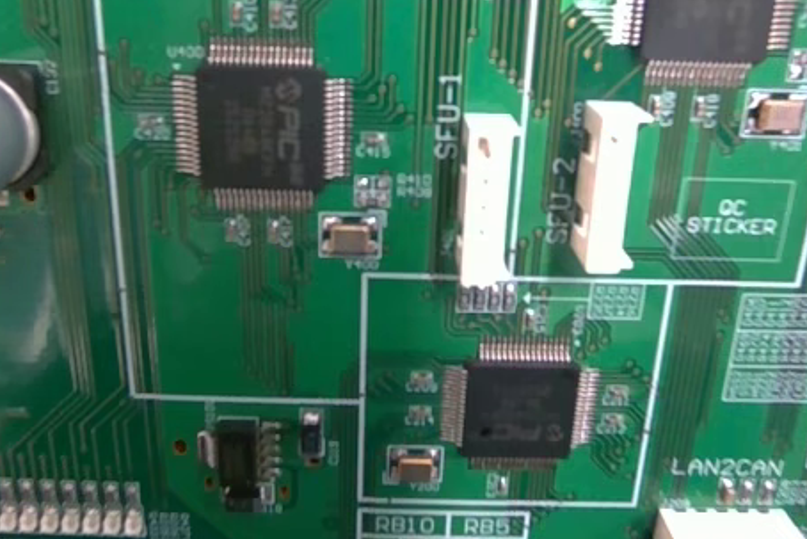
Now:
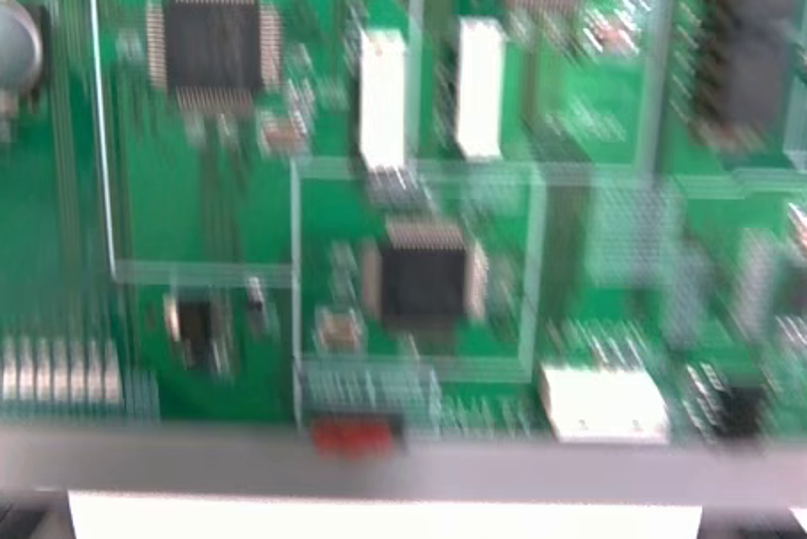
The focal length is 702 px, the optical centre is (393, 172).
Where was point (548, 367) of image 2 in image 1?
[666, 508]
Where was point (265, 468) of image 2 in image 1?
out of view
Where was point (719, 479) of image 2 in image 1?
out of view
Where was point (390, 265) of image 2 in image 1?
[480, 392]
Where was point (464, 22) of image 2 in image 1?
[592, 100]
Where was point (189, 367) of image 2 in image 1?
[227, 507]
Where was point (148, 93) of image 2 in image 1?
[176, 185]
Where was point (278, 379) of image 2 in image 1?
[336, 521]
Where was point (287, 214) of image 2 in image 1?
[353, 333]
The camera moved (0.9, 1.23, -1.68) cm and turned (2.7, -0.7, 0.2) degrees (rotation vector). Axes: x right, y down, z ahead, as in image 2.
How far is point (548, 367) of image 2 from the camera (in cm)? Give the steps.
Match in image 1: (666, 508)
Lens distortion: small
Without the rotation = (666, 508) rotated by (-2.7, 0.7, -0.2) degrees = (684, 550)
Disparity in y = 550 - 367 = 183 px
Pixels from centre = 550 - 172 = 378 px
Depth = (focal length · move down - pixels from centre · move ahead) / disparity = (702 · 1.23 - 378 · (-1.68)) / 183 = (863.46 - (-635.04)) / 183 = 1498.5 / 183 = 8.2 cm
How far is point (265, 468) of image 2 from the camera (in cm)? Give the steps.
Match in image 1: out of view, so can't triangulate
Depth by eye ≈ 8.5 cm
